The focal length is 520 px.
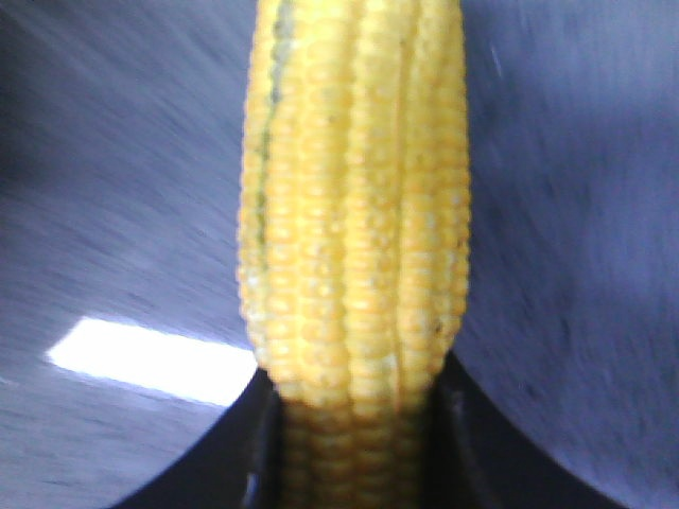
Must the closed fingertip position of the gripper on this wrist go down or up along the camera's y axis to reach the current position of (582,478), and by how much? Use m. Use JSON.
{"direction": "down", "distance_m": 0.056}

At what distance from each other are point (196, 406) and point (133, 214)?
0.080 meters

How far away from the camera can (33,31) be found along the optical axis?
0.209 metres

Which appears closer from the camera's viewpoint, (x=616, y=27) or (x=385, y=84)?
(x=385, y=84)

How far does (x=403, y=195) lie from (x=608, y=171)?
5.39 inches

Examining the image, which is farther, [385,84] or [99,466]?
[99,466]

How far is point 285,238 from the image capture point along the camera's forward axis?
0.090 metres

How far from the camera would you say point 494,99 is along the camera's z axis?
0.196m

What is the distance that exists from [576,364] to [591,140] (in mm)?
83

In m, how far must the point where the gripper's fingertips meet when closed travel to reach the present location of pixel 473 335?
0.094

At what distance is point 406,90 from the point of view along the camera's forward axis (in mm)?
92

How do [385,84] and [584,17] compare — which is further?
[584,17]

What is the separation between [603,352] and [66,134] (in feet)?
0.735

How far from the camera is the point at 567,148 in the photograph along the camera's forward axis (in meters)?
0.195

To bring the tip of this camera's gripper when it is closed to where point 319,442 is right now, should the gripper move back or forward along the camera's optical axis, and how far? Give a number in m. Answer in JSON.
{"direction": "back", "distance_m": 0.031}

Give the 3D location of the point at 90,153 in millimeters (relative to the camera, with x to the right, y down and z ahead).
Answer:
(-101, -36, 208)

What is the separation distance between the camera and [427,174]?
9.2 centimetres

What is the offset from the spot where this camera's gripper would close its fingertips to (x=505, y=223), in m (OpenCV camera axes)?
(0.061, -0.040, 0.080)

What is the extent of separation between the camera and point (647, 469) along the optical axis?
0.193 m

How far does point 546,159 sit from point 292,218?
13.9 centimetres

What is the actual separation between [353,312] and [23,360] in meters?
0.183

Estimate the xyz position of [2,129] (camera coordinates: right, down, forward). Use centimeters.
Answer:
(-13.7, -4.6, 21.1)

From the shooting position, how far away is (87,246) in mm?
209

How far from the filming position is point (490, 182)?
0.197 metres

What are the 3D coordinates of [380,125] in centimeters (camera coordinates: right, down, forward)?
(0.6, -2.0, 8.9)
